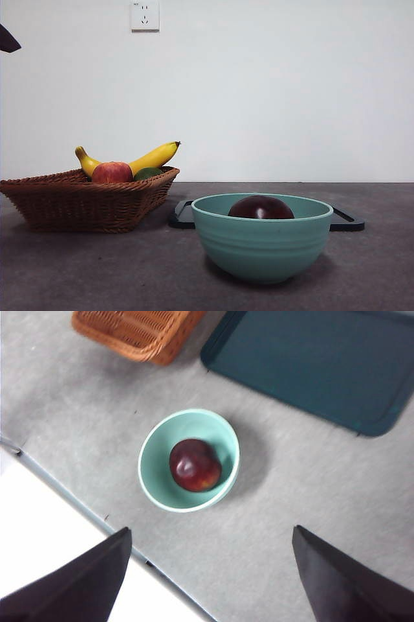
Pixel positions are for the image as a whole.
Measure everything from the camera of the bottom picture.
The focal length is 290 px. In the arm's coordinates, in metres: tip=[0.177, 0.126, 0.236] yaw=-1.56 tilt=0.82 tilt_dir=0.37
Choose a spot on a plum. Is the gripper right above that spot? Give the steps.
Plum: at (195, 464)
Spot straight below the gripper: (282, 564)
Gap right in the picture ≈ -0.076 m
Gap up in the picture ≈ 0.099 m
Picture right, in the arm's axes = (cos(yaw), sin(yaw)) = (cos(-1.56), sin(-1.56)) = (0.011, -1.000)
Picture up, in the arm's axes = (-sin(yaw), cos(yaw)) = (1.000, 0.011)
Move = gap right · picture right + gap up · picture up = -0.076 · (0.011, -1.000) + 0.099 · (1.000, 0.011) = (0.098, 0.077) m
Target = tip + move = (0.177, 0.126) + (0.098, 0.077) = (0.275, 0.203) m
Length of the move = √(0.098² + 0.077²) = 0.125 m
Lined up (within 0.02 m)? 0.125 ≥ 0.02, so no
